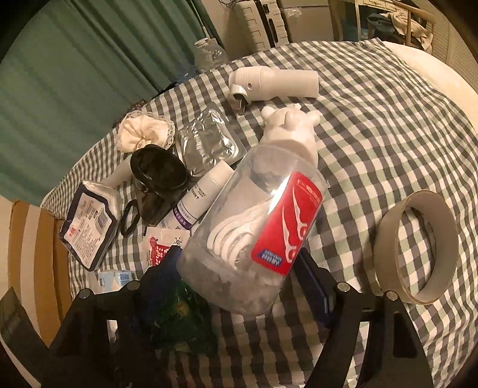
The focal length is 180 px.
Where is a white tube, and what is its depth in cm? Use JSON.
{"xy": [198, 200], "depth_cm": 14.6}
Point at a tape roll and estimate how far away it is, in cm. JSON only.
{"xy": [385, 259], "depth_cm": 8.4}
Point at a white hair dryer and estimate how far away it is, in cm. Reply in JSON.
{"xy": [251, 84], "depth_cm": 16.2}
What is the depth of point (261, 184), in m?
0.09
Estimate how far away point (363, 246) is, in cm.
9.8
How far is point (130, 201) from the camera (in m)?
0.19
